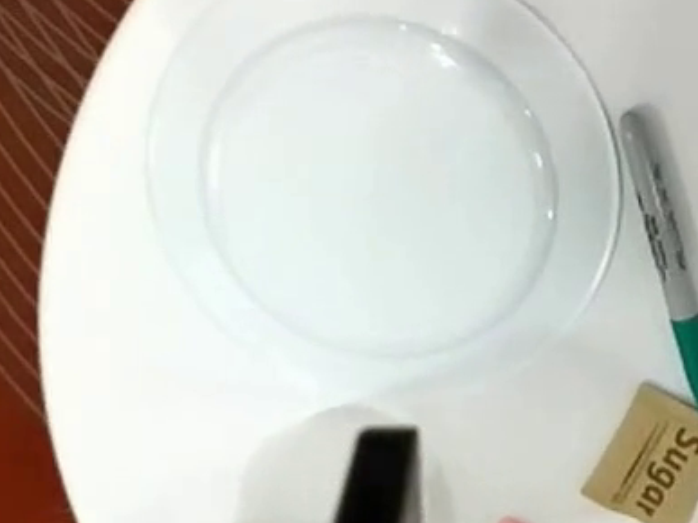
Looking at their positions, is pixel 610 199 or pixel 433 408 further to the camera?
pixel 433 408

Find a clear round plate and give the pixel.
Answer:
(381, 188)

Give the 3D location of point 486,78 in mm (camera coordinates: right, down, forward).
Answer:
(52, -68, 497)

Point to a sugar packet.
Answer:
(657, 462)

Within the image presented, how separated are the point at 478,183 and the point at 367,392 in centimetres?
10.9

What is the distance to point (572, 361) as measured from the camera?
1.784 feet

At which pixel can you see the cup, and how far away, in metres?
(282, 489), 0.581 metres

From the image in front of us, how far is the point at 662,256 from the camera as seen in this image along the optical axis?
51.0 centimetres

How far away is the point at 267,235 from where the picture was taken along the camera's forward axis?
539mm

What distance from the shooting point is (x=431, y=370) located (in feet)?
1.825

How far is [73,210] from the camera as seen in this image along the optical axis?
0.545 metres

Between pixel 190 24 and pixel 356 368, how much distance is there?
0.156m

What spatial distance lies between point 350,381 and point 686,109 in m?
0.182

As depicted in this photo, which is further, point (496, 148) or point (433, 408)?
point (433, 408)

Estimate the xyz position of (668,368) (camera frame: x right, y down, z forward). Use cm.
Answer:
(13.3, 4.4, 53.5)

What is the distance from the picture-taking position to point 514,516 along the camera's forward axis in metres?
0.579

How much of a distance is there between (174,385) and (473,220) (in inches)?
5.98

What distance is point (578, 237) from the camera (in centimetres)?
51.9

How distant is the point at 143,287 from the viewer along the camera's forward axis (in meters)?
0.559
